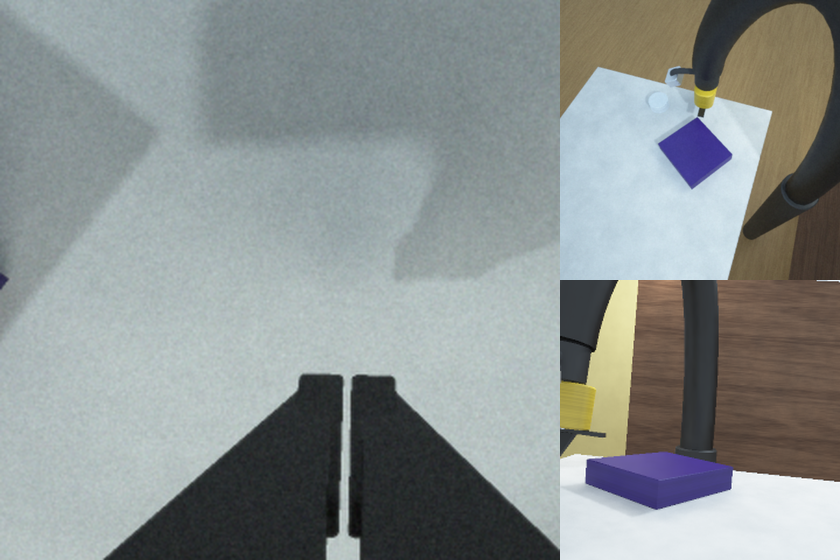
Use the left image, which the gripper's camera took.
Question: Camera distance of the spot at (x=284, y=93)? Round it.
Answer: The spot at (x=284, y=93) sits about 12 centimeters away.

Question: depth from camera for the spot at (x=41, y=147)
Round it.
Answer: It's 12 centimeters away.

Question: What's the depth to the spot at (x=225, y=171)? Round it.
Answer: Looks like 12 centimeters.

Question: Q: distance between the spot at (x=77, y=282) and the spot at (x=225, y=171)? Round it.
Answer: I'd say 3 centimeters.

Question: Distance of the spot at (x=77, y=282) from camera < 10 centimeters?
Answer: no

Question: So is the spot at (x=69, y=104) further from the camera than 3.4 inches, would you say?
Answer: yes

